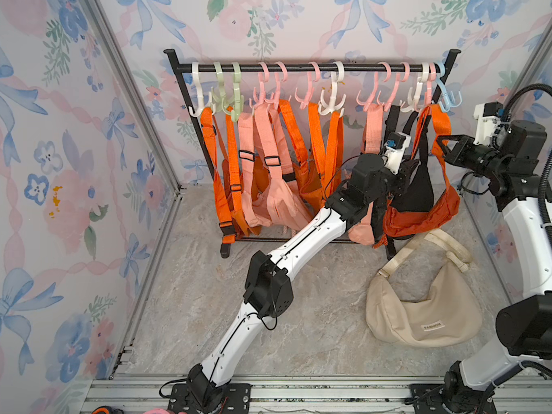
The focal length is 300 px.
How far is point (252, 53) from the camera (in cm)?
87.9
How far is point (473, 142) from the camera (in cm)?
66.1
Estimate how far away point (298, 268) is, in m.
0.611
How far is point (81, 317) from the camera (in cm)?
74.2
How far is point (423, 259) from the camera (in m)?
1.028
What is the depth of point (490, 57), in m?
0.881
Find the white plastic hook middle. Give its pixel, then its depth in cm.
(338, 72), 66.8 cm
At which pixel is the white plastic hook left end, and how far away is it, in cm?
(203, 109), 75.6 cm
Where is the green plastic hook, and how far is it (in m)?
(230, 101), 0.778 m
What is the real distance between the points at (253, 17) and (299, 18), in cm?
12.4
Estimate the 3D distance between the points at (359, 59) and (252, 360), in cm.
91.6
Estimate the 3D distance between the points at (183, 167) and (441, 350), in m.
1.095
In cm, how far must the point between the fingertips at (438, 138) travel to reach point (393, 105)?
13.9
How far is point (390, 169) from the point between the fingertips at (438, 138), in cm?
15.9
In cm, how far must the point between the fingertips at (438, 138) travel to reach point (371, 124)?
17.0
